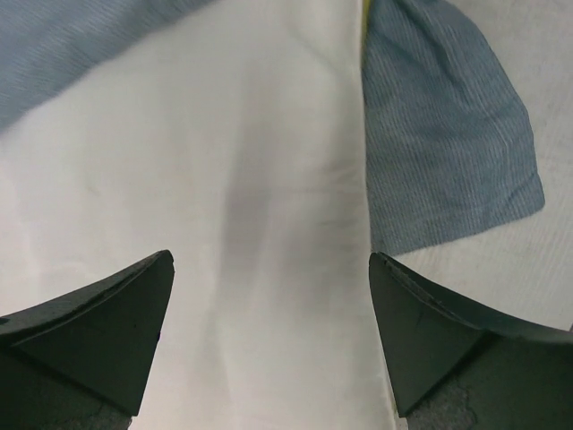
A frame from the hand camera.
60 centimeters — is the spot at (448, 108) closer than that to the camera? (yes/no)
Yes
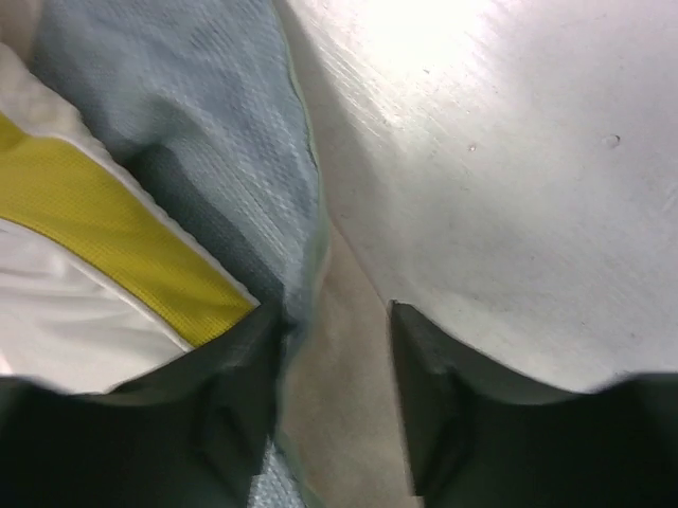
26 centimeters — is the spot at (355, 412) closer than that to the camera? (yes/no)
Yes
